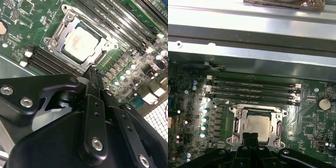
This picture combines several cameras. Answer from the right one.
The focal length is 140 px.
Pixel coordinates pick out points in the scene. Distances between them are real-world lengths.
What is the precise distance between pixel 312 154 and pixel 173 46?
0.27 m

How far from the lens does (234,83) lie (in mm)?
241

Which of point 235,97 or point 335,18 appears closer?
point 235,97

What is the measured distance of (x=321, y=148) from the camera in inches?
9.67

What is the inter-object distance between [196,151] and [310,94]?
222 mm

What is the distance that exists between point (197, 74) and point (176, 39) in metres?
0.15

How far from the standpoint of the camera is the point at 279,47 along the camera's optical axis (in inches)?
3.88

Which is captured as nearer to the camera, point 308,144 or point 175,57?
point 175,57

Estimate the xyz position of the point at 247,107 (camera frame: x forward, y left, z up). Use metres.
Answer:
(0.240, 0.008, -0.041)

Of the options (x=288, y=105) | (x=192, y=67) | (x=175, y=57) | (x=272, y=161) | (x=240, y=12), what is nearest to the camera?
(x=272, y=161)

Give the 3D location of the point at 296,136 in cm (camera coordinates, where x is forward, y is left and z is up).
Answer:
(24.7, -7.8, -9.3)

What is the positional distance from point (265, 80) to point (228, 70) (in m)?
0.07

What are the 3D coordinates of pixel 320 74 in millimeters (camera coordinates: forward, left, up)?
(200, -95, 13)

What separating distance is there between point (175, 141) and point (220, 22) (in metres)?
0.23

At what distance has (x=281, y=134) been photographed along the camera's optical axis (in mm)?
244

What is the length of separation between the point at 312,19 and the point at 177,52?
280mm

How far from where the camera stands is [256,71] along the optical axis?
0.21m

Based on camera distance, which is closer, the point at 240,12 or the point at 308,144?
the point at 308,144

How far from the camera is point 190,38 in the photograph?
0.307 feet

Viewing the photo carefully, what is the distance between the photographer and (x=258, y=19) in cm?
27.7

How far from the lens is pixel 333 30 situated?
287 mm

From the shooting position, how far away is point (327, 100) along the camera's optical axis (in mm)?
249

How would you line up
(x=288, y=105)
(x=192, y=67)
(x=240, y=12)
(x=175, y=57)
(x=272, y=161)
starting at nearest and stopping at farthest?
(x=272, y=161)
(x=175, y=57)
(x=192, y=67)
(x=288, y=105)
(x=240, y=12)
